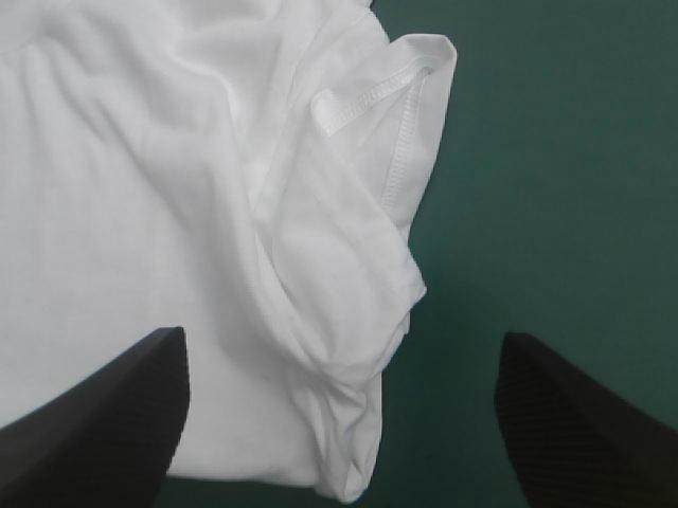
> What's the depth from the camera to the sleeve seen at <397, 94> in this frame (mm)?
263 mm.
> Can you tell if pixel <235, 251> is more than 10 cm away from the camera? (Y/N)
Y.
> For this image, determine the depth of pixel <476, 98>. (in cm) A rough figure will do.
28 cm.
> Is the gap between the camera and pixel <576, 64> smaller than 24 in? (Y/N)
Y.
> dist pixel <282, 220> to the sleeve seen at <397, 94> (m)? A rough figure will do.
0.09 m.
